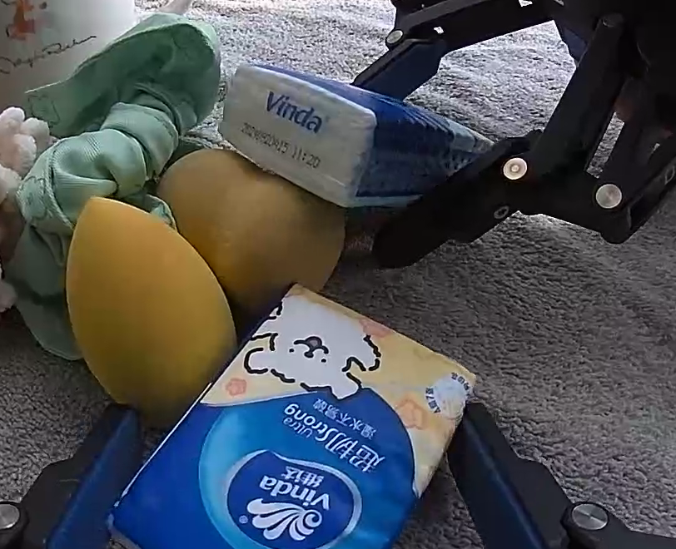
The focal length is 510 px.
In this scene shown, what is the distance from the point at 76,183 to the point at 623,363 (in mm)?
166

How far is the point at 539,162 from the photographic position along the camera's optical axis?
0.130m

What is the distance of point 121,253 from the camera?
4.13 inches

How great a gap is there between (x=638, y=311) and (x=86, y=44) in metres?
0.238

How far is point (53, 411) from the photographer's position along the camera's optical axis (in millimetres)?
125

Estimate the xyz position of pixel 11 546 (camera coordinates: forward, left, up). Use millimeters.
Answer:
(60, 50, -43)

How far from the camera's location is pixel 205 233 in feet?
0.431

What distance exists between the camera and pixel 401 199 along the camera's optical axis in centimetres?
14.4

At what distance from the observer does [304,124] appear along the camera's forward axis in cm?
12.8

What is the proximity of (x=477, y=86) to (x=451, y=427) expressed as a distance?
0.185m

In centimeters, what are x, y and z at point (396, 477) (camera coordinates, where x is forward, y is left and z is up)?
(9.8, -1.2, -4.1)

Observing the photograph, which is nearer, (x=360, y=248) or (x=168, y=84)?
(x=168, y=84)

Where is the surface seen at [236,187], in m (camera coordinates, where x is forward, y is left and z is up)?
(0.132, 0.027, 0.023)

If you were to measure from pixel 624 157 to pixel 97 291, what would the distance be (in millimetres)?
131

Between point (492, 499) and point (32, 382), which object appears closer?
point (492, 499)

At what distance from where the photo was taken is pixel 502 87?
9.36 inches

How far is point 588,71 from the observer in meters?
0.126

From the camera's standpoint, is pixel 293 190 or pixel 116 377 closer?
pixel 116 377

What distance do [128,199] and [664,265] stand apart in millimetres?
188

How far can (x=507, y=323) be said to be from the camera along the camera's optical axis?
15.2cm

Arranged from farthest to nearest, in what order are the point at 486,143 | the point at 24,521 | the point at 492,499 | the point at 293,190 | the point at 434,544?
the point at 486,143
the point at 293,190
the point at 434,544
the point at 492,499
the point at 24,521

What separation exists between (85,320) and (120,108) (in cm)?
6.5

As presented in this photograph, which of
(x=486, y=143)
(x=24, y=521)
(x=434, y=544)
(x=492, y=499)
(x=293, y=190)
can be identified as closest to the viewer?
(x=24, y=521)
